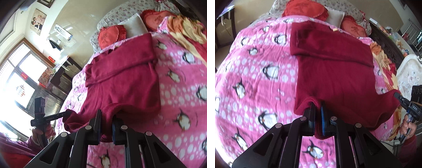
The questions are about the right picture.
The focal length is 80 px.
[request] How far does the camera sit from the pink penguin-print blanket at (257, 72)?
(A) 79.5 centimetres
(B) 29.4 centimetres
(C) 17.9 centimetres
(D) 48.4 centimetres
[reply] C
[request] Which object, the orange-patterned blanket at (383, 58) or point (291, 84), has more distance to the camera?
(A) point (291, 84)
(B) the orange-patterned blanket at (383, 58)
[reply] B
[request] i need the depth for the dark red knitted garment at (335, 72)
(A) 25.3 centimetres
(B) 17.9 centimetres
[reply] A
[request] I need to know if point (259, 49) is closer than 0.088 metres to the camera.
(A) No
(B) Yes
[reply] A
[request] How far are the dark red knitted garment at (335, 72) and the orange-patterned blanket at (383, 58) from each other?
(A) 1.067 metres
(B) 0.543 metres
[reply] B
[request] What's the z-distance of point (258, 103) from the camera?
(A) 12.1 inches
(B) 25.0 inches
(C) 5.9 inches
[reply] C
